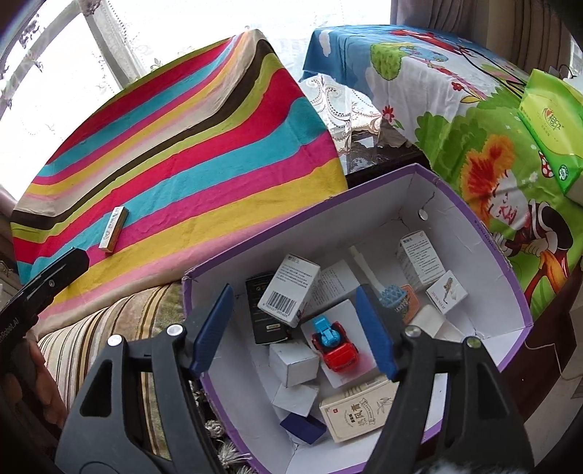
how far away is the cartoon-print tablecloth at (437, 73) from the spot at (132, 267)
476 mm.
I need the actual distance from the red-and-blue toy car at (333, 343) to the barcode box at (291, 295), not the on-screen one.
64 mm.
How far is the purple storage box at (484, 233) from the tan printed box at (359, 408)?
223 mm.
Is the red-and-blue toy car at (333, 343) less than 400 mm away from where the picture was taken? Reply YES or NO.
YES.
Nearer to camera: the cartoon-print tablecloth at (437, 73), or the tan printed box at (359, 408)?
The tan printed box.
